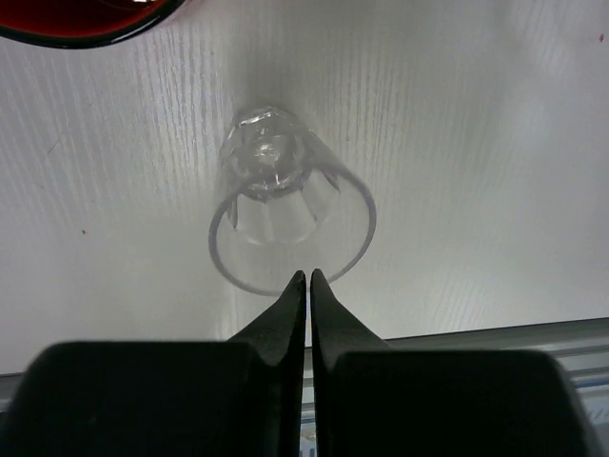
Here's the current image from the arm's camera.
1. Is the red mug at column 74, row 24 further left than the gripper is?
Yes
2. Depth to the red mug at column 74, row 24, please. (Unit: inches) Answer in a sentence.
The red mug at column 74, row 24 sits 3.8in from the camera.
